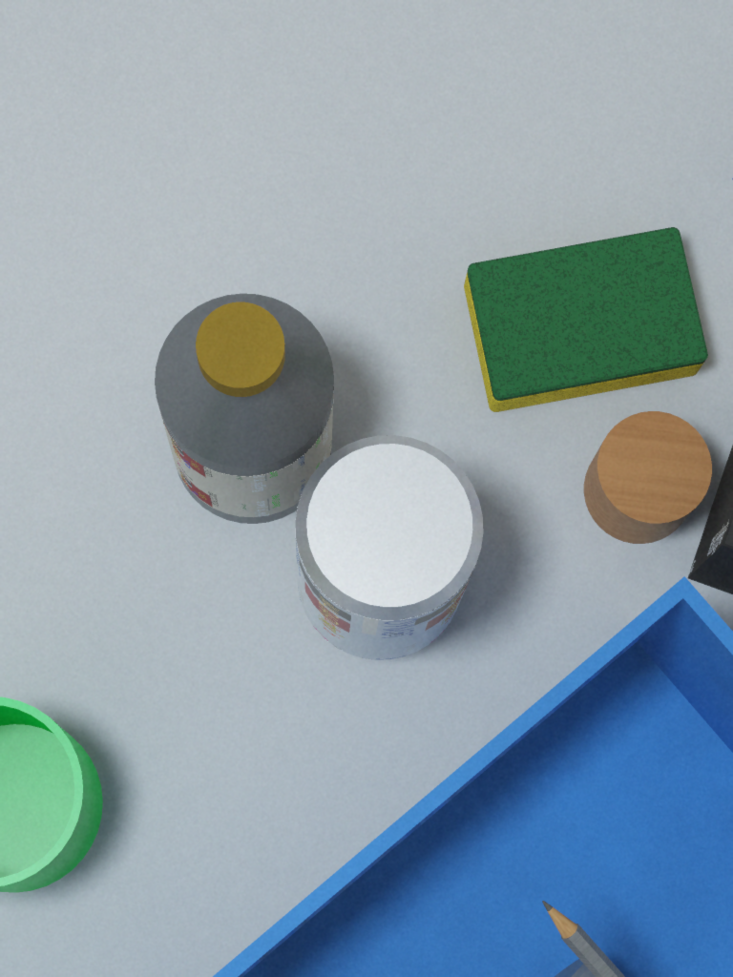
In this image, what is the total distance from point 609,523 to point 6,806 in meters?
0.262

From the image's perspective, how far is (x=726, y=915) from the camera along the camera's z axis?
893 mm

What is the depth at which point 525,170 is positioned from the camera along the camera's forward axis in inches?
37.54

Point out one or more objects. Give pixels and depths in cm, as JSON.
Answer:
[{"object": "bottle", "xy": [246, 405], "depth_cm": 78.9}, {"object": "can", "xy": [386, 545], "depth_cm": 79.7}]

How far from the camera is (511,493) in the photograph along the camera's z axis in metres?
0.927

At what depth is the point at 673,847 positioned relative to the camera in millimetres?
897

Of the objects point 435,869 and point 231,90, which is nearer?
point 435,869

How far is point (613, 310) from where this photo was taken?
36.00 inches

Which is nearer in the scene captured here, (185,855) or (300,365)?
(300,365)

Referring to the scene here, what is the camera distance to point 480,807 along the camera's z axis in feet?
2.948

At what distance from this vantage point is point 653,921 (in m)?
0.891

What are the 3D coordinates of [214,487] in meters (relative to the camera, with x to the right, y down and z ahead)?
(-0.057, -0.001, 0.860)

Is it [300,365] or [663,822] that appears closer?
[300,365]

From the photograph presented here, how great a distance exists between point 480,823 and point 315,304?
0.726 feet

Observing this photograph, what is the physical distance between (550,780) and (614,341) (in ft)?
0.578

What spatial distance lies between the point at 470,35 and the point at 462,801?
1.052 feet

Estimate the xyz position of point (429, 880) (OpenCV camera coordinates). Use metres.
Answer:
(0.024, 0.153, 0.893)

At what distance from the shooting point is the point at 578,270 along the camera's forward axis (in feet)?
3.010
